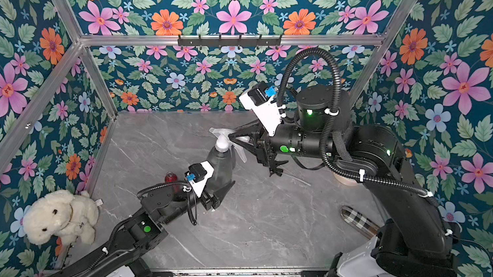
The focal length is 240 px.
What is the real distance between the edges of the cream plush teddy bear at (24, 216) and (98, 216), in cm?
22.1
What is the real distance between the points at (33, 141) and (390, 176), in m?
0.916
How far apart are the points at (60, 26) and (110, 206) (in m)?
0.686
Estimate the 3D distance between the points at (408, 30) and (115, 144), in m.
1.242
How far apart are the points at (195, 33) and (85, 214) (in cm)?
78.1
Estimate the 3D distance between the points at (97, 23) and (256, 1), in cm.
59.2
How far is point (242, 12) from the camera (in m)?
0.879
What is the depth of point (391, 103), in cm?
94.8
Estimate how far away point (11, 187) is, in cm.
67.3
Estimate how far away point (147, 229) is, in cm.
55.5
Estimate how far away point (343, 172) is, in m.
0.372
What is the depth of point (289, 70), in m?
0.366
